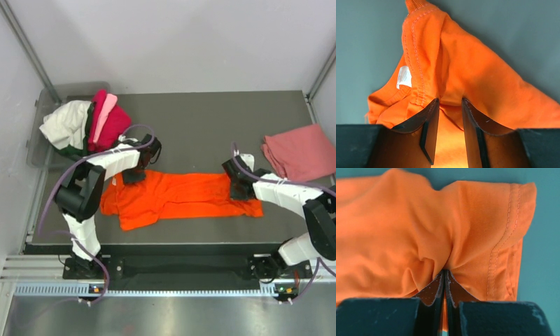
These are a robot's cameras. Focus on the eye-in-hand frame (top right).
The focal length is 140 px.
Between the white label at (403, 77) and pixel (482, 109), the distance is 0.098 m.
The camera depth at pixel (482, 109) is 0.148 m.
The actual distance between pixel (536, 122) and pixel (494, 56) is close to 0.080 m.
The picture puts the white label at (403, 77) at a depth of 0.163 m.
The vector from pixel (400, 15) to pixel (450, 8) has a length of 0.053 m.
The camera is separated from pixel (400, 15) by 0.137 m.
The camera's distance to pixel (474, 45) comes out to 0.128 m.
